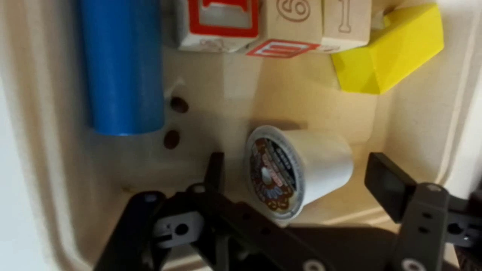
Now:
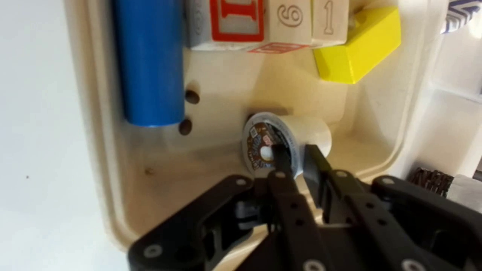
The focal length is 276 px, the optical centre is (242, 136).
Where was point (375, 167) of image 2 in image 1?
hidden
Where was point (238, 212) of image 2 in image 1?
on the gripper
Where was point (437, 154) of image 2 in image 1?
out of view
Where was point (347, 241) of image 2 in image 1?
on the gripper
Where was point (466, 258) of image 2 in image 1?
on the gripper
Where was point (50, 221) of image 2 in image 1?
out of view
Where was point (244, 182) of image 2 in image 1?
on the gripper
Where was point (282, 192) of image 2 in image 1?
on the gripper
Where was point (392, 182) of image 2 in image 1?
on the gripper
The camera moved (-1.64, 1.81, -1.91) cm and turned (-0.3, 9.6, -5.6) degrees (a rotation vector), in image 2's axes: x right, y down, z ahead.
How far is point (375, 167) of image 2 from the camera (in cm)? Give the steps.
Match in image 1: hidden, so can't triangulate
Depth by eye: about 22.3 cm
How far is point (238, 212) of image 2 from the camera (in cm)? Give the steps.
Match in image 1: it moves with the camera, so can't triangulate
Depth by eye: about 11.7 cm
